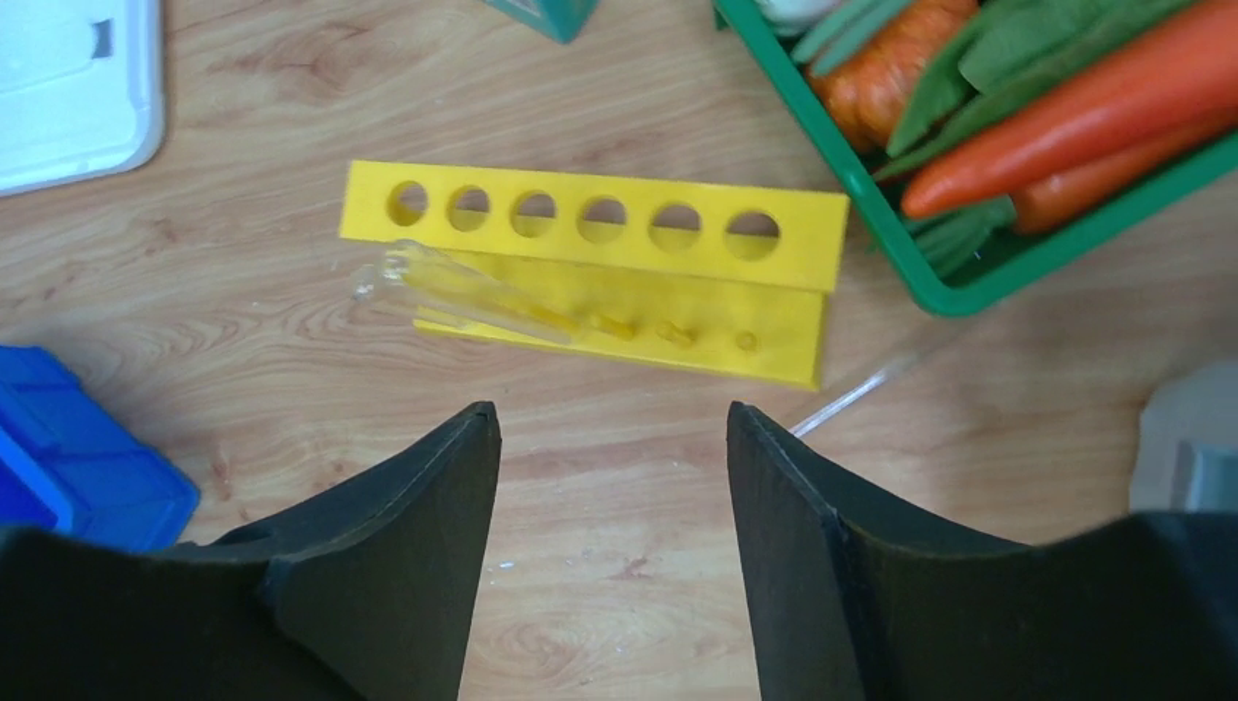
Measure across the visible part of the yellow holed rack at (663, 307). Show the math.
Real size: about 22.6 cm
Edges: (341, 219), (831, 292)
Size in the image = sqrt((831 - 341)^2 + (292 - 219)^2) = 495 px
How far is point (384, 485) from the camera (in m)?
0.095
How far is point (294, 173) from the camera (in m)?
0.419
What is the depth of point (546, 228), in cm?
28.0
